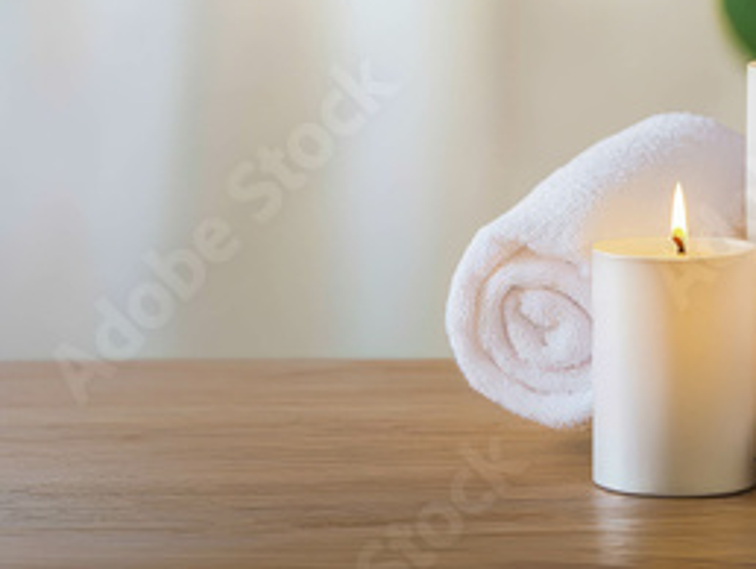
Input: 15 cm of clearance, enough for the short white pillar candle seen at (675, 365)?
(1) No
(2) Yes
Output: 2
